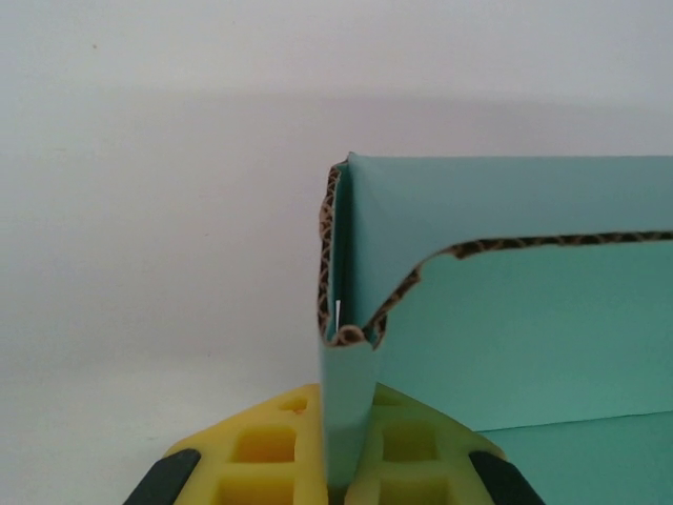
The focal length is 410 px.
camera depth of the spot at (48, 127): 20.4 cm
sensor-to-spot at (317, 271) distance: 20.9 cm
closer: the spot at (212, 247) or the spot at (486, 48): The spot at (212, 247)
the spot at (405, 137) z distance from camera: 24.9 cm
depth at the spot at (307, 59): 25.2 cm
